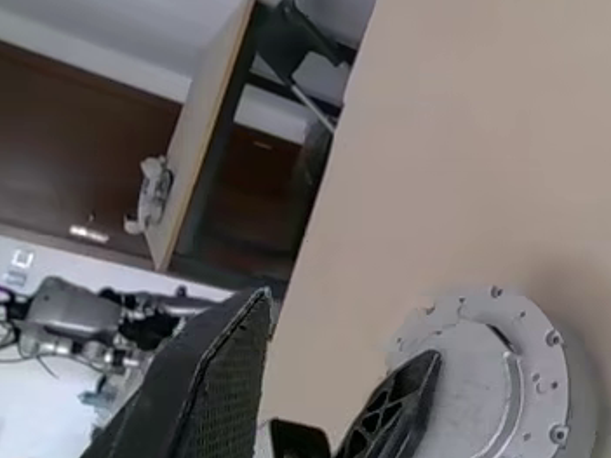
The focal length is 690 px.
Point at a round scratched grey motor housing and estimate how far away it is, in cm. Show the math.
Pixel: (509, 439)
Edge pixels: (431, 411), (596, 404)
Span in the image = √((596 - 431)² + (411 - 404)²) = 165 px
Physical span ≈ 6.0 cm
Depth = focal length × physical span / span in the image = 690 × 6.0 / 165 = 25.1 cm
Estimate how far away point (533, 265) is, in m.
0.303
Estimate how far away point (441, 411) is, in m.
0.253
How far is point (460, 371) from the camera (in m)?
0.255
